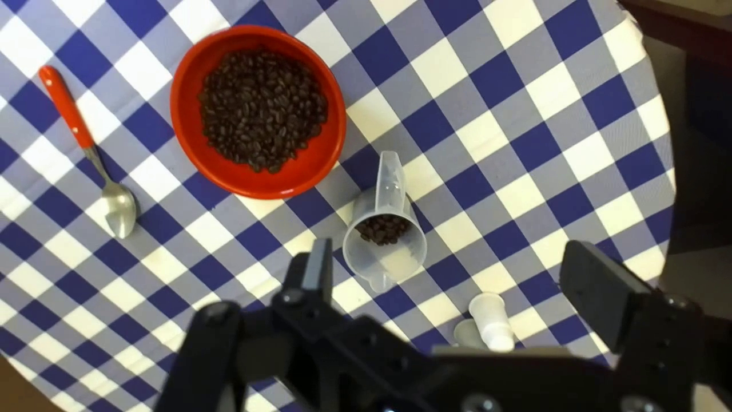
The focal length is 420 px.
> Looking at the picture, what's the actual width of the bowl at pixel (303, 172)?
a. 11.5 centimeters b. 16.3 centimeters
b.
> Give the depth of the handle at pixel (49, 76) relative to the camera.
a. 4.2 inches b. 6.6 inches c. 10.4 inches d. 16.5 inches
d.
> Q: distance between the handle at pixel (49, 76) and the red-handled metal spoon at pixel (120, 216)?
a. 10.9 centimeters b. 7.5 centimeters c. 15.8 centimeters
c.
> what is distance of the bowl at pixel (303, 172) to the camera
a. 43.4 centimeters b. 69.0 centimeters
a.
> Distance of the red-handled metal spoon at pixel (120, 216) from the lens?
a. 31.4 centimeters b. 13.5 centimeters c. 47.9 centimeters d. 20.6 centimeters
c.
